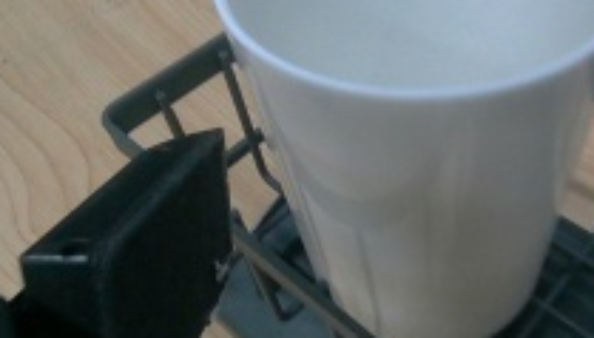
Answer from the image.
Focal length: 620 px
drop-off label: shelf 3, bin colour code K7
**What is the distance between the camera and the spot at pixel <140, 9>? (in metres)**
0.368

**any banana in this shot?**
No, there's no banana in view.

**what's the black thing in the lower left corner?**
It looks like a black gripper finger.

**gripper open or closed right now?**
Can't tell, only one finger visible

**Estimate the camera's range to the white cup located at <427, 92>. (in metres)**
0.083

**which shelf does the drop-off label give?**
The label says shelf 3.

**Depth of the spot at pixel <493, 177> from the viewer? (in metres)**
0.100

**Depth estimate for the spot at pixel <547, 231>, please. (in metres)**
0.131

